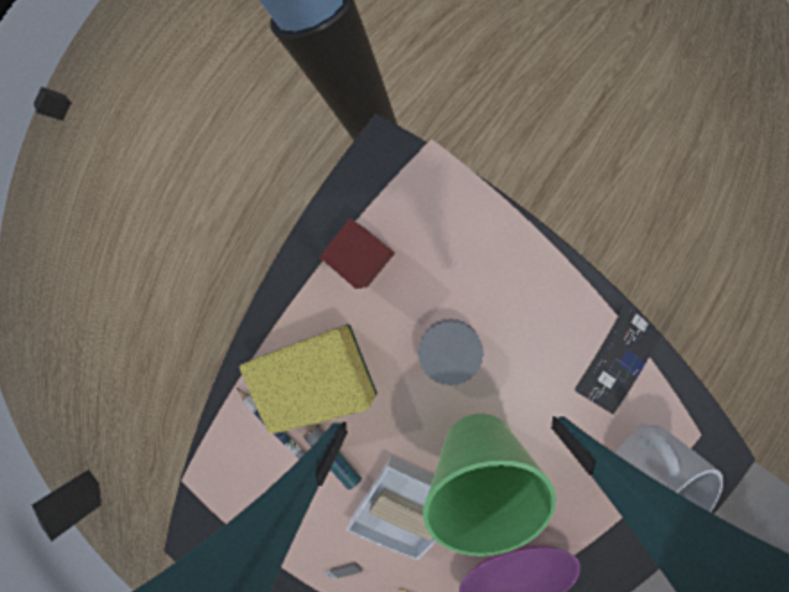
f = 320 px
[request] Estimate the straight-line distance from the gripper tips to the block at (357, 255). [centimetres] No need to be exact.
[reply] 14
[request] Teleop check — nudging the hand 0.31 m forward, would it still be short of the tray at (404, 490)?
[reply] no
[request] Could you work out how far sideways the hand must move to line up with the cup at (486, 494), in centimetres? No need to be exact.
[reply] right: 4
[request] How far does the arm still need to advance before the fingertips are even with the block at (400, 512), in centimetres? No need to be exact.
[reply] 12
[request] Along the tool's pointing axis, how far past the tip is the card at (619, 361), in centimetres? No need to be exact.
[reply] 12
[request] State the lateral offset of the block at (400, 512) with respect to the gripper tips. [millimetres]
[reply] left: 31
